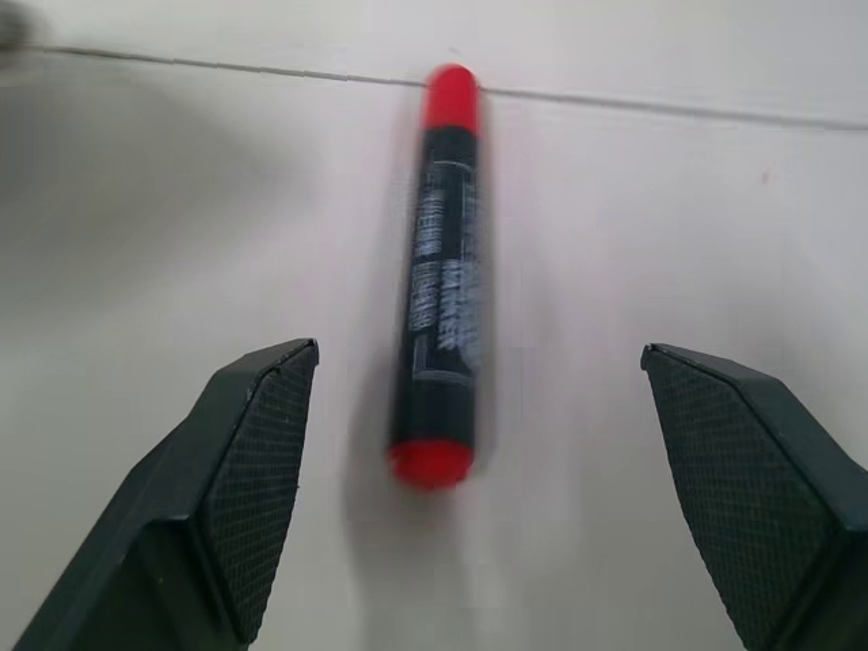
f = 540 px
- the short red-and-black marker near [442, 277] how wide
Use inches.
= 0.7
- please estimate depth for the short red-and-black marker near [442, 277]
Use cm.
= 13.1
